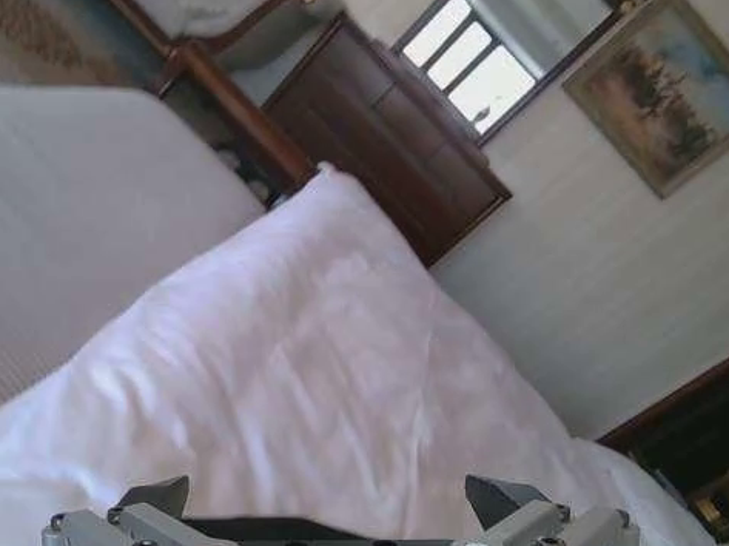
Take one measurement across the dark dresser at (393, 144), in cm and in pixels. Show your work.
Actual span: about 113.1 cm
Edge pixels: (304, 59), (477, 224)
Apparent span = sqrt((477 - 304)^2 + (224 - 59)^2) = 239 px
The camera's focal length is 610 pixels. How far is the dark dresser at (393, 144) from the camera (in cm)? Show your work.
Distance from the camera = focal length * actual span / apparent span = 610 * 113.1 / 239 = 288.7 cm
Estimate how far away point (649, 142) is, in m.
3.069
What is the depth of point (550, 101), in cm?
309.9
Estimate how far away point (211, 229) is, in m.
1.213
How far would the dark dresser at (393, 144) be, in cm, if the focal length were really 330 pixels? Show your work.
Distance from the camera = focal length * actual span / apparent span = 330 * 113.1 / 239 = 156.2 cm
